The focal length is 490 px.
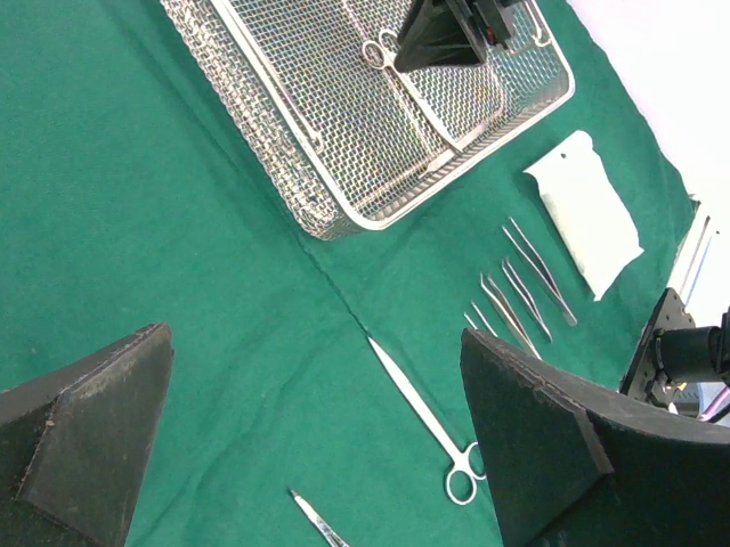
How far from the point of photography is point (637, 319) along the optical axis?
0.62 m

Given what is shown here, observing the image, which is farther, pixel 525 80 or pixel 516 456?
pixel 525 80

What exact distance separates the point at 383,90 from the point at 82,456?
16.65 inches

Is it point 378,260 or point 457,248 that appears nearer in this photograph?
point 378,260

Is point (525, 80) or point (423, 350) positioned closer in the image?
point (423, 350)

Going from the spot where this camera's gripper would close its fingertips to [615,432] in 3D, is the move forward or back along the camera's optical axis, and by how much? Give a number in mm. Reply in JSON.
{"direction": "back", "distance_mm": 73}

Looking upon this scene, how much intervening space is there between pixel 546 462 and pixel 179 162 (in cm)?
30.5

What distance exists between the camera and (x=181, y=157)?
0.33 meters

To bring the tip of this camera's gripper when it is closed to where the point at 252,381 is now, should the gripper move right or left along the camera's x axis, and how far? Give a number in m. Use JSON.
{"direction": "left", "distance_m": 0.060}

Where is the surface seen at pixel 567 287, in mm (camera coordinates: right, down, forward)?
(217, 15, 551)

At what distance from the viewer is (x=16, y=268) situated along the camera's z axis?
26.0 centimetres

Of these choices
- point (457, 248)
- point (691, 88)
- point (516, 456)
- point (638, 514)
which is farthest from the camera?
point (691, 88)

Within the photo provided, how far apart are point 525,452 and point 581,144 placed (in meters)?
0.54

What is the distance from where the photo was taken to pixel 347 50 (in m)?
0.44

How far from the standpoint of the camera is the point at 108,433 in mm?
102

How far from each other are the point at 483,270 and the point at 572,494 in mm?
402

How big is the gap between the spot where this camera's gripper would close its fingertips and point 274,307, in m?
0.20

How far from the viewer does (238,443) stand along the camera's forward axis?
31.2cm

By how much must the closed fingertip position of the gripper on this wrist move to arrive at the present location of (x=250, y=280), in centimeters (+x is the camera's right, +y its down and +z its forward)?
(-6.5, -1.4, 19.1)

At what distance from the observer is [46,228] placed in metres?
0.27

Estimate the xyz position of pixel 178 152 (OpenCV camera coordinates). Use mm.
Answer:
(-129, -84, 329)

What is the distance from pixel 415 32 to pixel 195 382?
1.010ft

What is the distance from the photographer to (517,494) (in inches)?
4.31

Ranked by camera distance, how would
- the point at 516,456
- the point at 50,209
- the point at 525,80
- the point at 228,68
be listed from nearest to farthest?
the point at 516,456, the point at 50,209, the point at 228,68, the point at 525,80

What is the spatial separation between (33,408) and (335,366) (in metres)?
0.29

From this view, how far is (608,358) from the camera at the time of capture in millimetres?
567

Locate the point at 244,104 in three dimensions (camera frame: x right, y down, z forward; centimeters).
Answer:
(-8.2, -11.5, 32.9)
